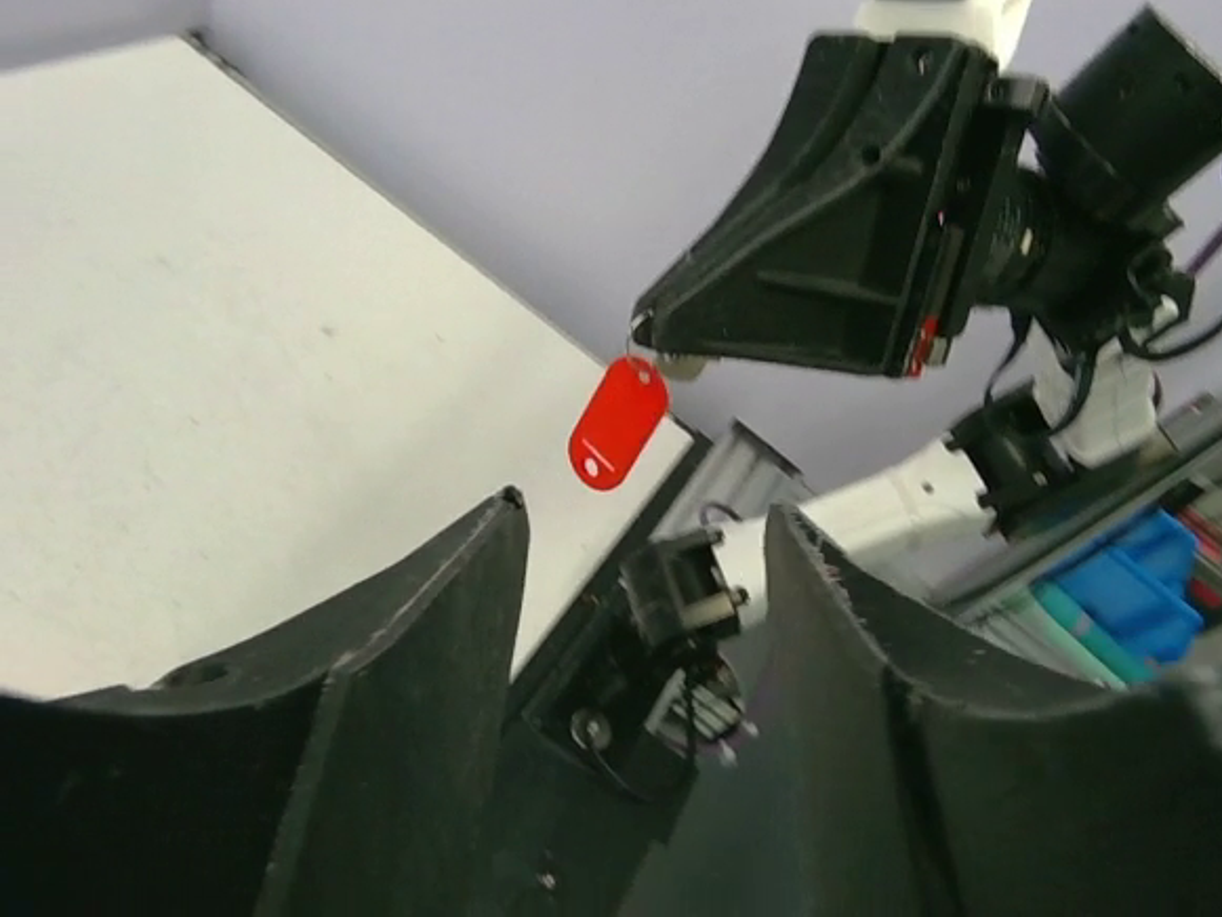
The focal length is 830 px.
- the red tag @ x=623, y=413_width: 0.020 m
